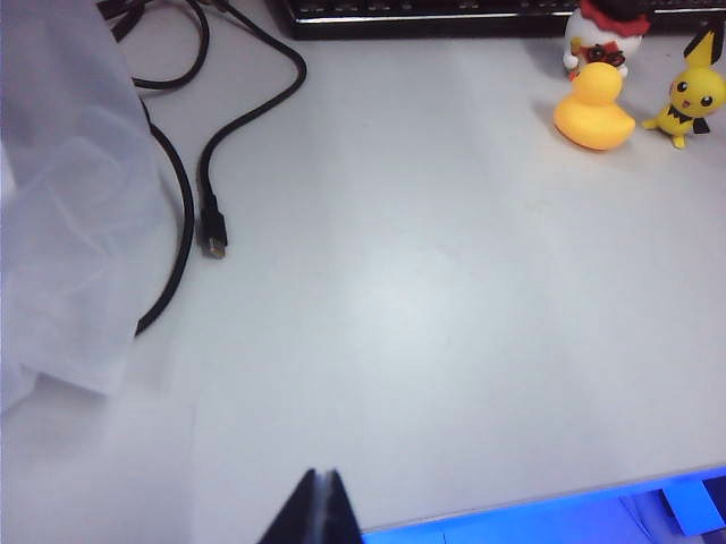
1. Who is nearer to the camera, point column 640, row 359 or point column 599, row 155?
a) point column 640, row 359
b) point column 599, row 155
a) point column 640, row 359
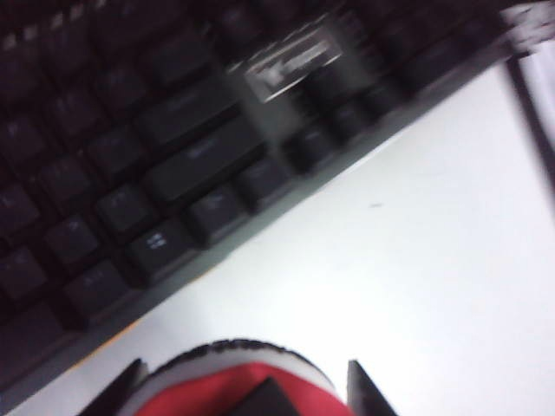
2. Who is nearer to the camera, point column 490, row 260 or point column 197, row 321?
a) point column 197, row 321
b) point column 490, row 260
a) point column 197, row 321
